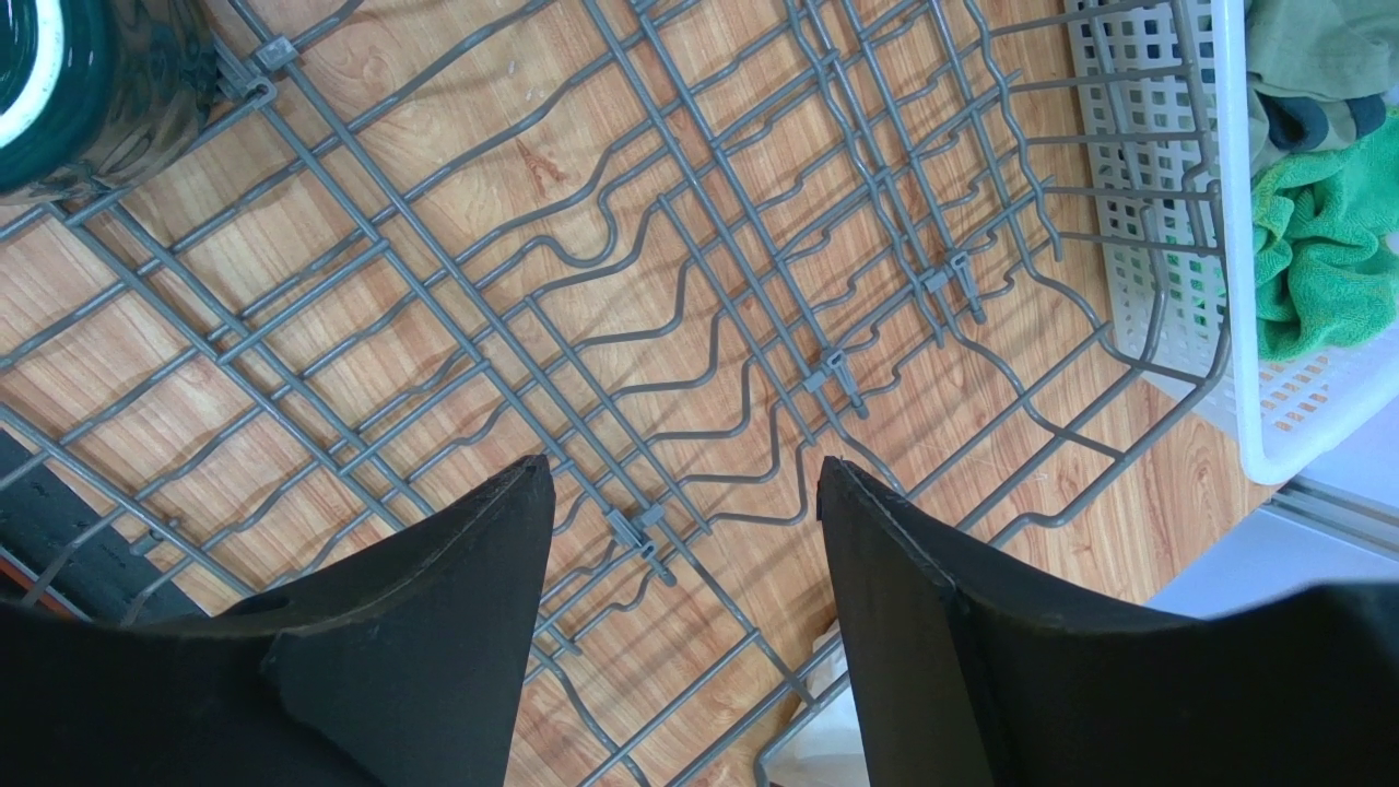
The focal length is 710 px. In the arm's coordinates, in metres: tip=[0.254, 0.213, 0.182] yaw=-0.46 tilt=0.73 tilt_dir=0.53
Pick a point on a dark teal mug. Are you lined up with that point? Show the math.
Dark teal mug: at (109, 74)
Spot straight below the gripper: (518, 332)
Gap right in the picture: about -0.101 m
Gap up in the picture: about 0.083 m
Picture right, in the arm's axes = (cos(yaw), sin(yaw)) = (cos(-0.46), sin(-0.46)) = (0.896, -0.444)
Picture up, in the arm's axes = (-sin(yaw), cos(yaw)) = (0.444, 0.896)
Move = gap right * picture right + gap up * picture up = -0.101 * (0.896, -0.444) + 0.083 * (0.444, 0.896) = (-0.054, 0.119) m
Goal = tip + move = (0.254, 0.213) + (-0.054, 0.119) = (0.200, 0.332) m
Length of the move = sqrt((-0.054)^2 + 0.119^2) = 0.131 m
Lined up (within 0.02 m)? 0.131 >= 0.02, so no
